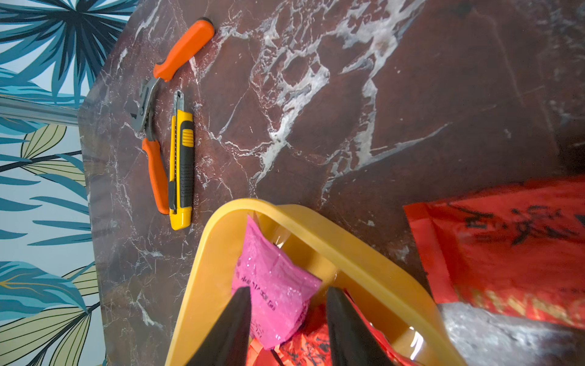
Q1. If the image were mistakenly rotated a full 360 degrees, which side of centre would the orange bag @ 500,242 land on, right or left?
A1. right

Q2. Is the orange bag @ 500,242 closer to the right or left edge of the photo?
A2. right

